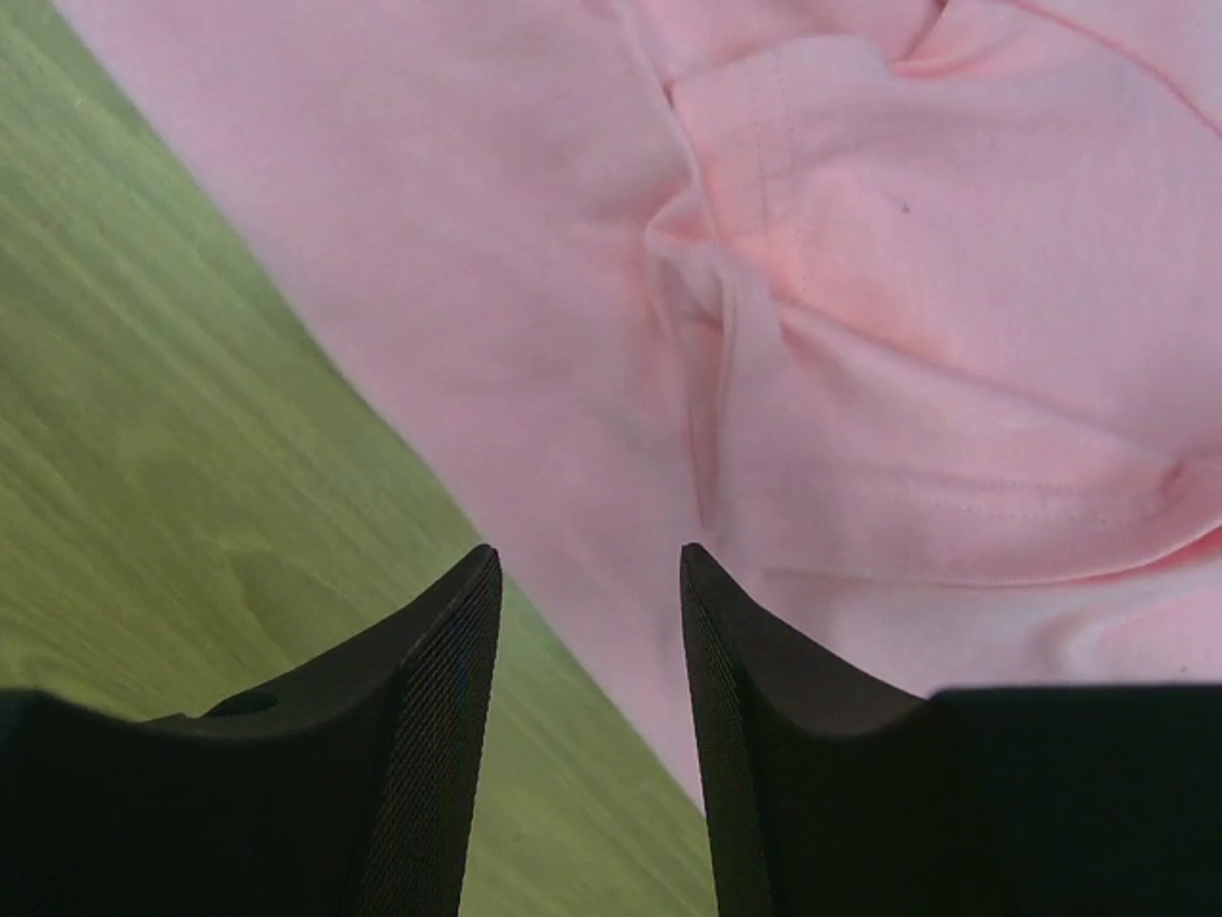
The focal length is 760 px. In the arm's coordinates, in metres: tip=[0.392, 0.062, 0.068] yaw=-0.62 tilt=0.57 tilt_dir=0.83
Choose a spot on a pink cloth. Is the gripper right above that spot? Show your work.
Pink cloth: pixel (833, 291)
Where the gripper would land: (581, 482)
Gap right in the picture ≈ 0.060 m
Gap up in the picture ≈ 0.047 m
Picture right, in the arm's axes = (cos(yaw), sin(yaw)) = (cos(-0.62), sin(-0.62)) = (0.814, -0.581)
Picture up, in the arm's axes = (-sin(yaw), cos(yaw)) = (0.581, 0.814)
Move = gap right · picture right + gap up · picture up = 0.060 · (0.814, -0.581) + 0.047 · (0.581, 0.814) = (0.076, 0.003) m
Target = tip + move = (0.392, 0.062) + (0.076, 0.003) = (0.468, 0.065) m
Distance to move = √(0.076² + 0.003²) = 0.076 m
Lined up (within 0.02 m)? 0.076 ≥ 0.02, so no
